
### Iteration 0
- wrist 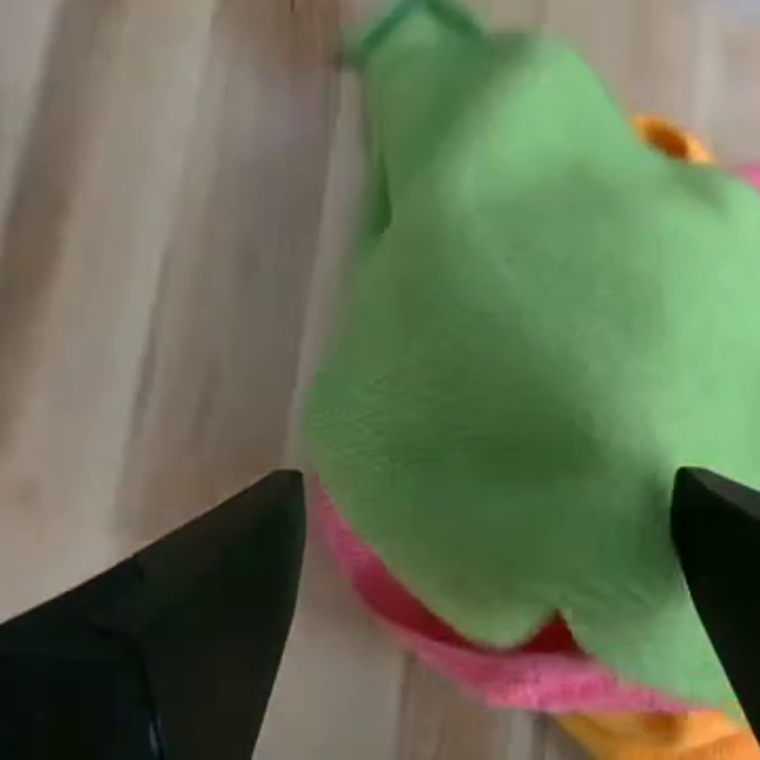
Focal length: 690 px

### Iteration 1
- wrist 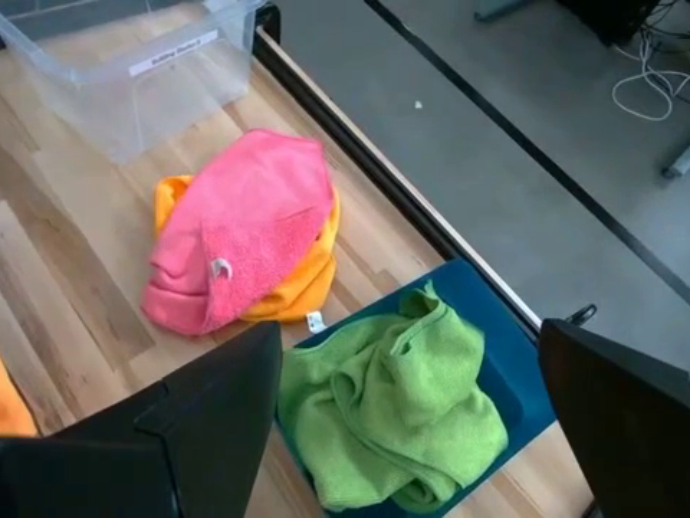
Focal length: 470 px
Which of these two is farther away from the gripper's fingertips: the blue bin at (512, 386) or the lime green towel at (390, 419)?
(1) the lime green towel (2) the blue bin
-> 2
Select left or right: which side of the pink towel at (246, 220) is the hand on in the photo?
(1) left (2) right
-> 2
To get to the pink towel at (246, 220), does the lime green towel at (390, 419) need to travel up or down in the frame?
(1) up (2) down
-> 1
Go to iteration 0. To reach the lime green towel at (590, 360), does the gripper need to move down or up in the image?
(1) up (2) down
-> 1
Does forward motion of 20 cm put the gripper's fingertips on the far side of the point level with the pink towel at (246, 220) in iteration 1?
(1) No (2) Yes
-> 1
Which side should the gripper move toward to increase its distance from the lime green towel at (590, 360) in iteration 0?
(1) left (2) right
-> 1
